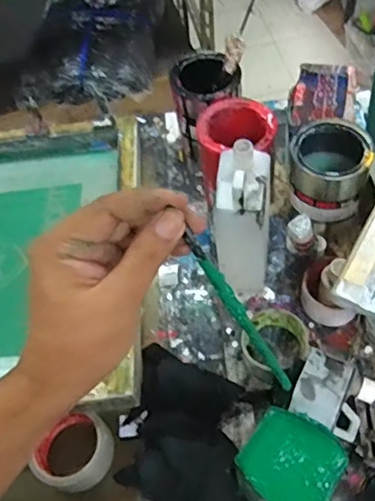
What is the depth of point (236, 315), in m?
0.379
